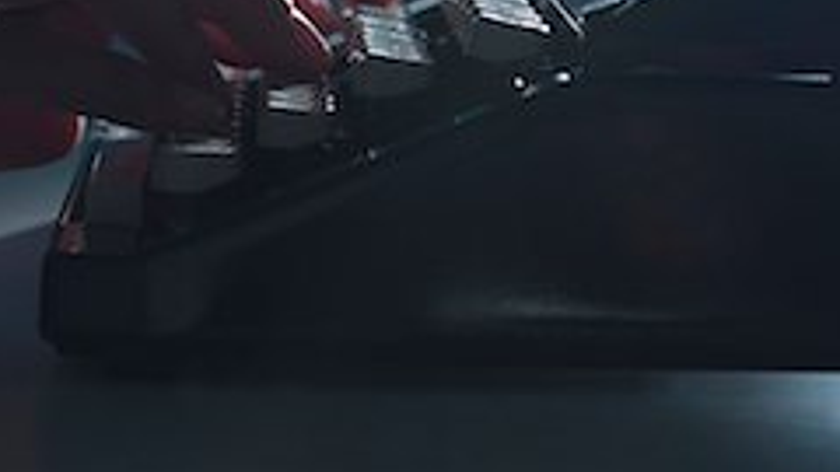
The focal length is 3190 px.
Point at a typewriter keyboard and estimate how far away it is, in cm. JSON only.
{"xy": [334, 110], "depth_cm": 61.3}
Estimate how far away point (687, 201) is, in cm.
58.6
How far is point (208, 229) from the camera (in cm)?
58.8
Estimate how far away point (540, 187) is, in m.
0.59
